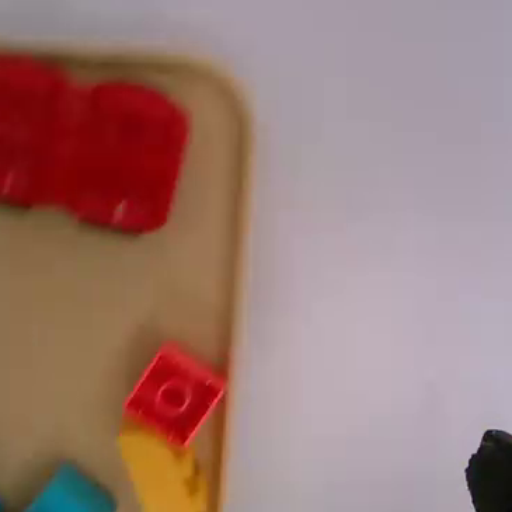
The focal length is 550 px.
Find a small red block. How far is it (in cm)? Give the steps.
Pixel: (176, 394)
Edge pixels: (152, 430), (199, 360)
Size in the image = √((199 - 152)² + (430 - 360)²) = 84 px
Actual size ≈ 3.5 cm
Distance from the camera = focal length · actual size / size in the image = 550 · 3.5 / 84 = 22.9 cm
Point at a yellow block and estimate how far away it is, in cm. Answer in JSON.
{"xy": [160, 498], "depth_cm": 22.2}
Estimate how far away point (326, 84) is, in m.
0.24
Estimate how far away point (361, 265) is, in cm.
24.5
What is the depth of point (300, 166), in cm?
24.2
